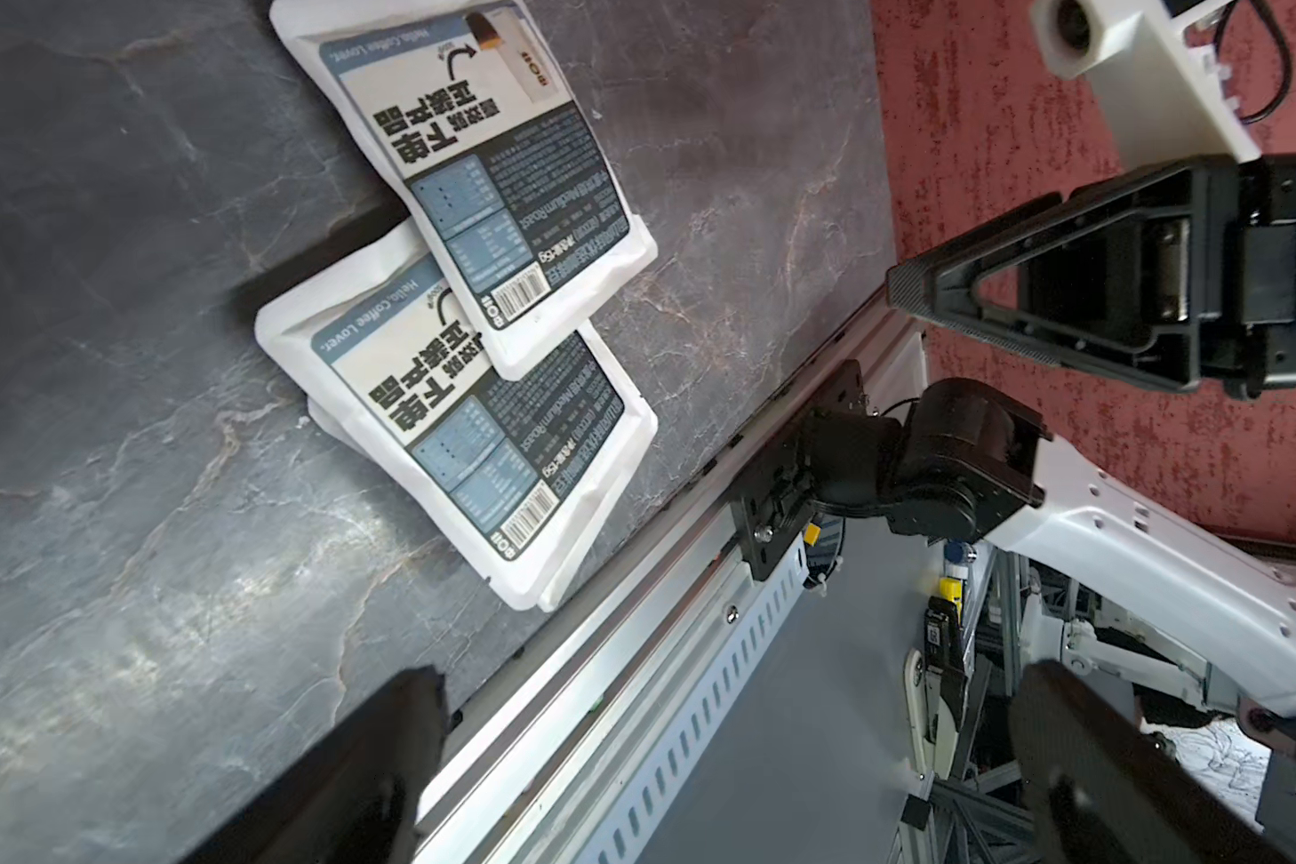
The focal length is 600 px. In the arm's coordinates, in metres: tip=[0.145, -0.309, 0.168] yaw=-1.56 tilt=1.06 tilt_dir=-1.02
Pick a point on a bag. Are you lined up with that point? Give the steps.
Bag: at (424, 52)
Where the gripper would land, going straight down: (298, 533)
Error right in the picture ≈ 0.031 m
Error up in the picture ≈ 0.145 m
Picture right, in the arm's axes = (cos(yaw), sin(yaw)) = (cos(-1.56), sin(-1.56)) = (0.011, -1.000)
Picture up, in the arm's axes = (-sin(yaw), cos(yaw)) = (1.000, 0.011)
Move = error right × picture right + error up × picture up = 0.031 × (0.011, -1.000) + 0.145 × (1.000, 0.011) = (0.145, -0.029) m
Goal = tip + move = (0.145, -0.309) + (0.145, -0.029) = (0.290, -0.338) m
Distance to move = √(0.145² + (-0.029)²) = 0.148 m
Lined up (within 0.02 m)? 0.148 ≥ 0.02, so no
